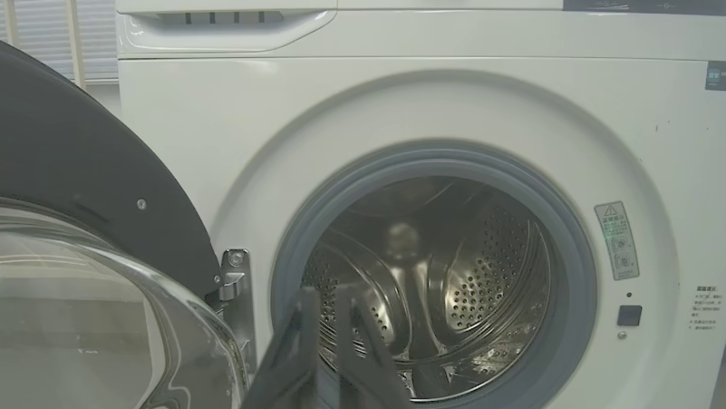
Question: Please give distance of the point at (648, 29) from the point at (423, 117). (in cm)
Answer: approx. 20.6 cm

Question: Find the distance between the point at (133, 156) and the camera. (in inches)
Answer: approx. 11.2 in

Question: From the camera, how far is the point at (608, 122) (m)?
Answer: approx. 0.400 m

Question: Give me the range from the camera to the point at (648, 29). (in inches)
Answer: approx. 15.6 in

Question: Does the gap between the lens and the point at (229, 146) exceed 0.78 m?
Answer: no

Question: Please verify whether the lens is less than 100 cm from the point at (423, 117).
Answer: yes

